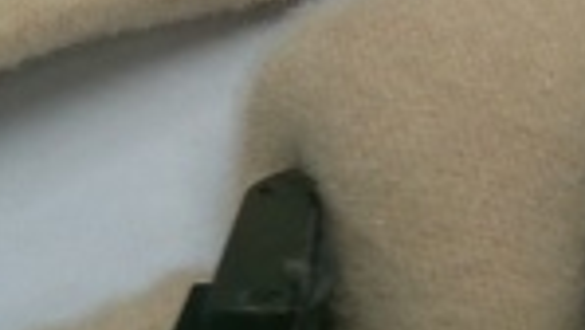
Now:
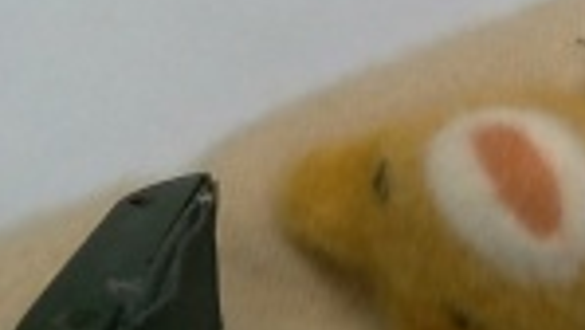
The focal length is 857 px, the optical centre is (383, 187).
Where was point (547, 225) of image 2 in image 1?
out of view
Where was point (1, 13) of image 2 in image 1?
out of view
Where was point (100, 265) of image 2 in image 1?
on the gripper
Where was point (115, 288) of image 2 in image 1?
on the gripper
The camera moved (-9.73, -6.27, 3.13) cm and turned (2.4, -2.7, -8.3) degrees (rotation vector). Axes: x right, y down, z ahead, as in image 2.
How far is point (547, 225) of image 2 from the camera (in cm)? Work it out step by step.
Match in image 1: out of view, so can't triangulate
Depth by eye ≈ 9.5 cm
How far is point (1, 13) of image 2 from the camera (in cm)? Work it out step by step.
Match in image 1: out of view, so can't triangulate
Depth by eye ≈ 15.7 cm
